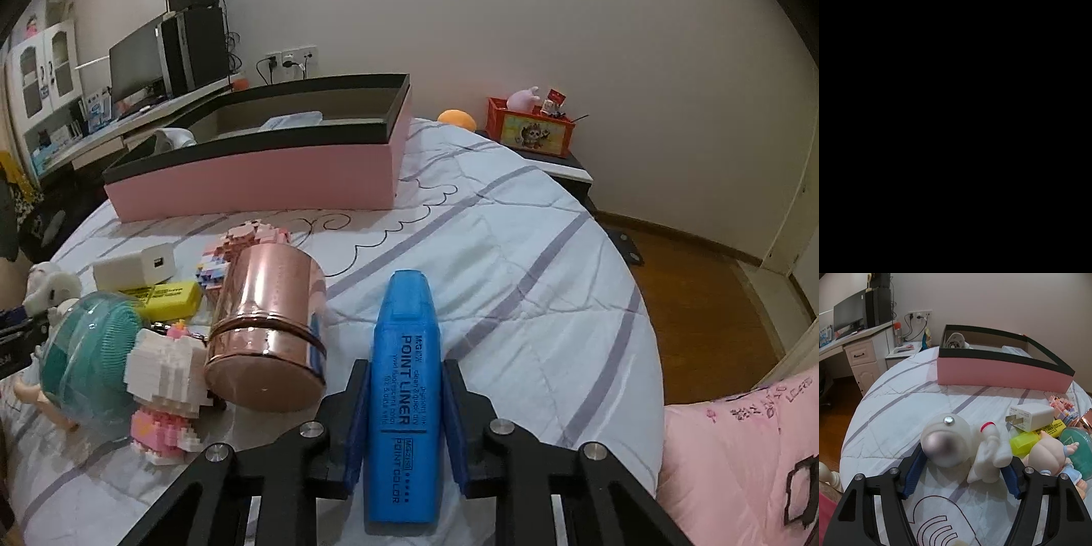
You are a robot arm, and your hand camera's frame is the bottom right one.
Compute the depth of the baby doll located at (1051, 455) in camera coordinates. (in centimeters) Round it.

8

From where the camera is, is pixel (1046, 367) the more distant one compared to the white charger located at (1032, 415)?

yes

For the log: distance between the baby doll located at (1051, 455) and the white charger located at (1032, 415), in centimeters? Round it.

5

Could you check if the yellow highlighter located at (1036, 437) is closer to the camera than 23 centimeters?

yes

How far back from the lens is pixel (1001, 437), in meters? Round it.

0.09

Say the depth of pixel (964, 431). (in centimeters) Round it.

9

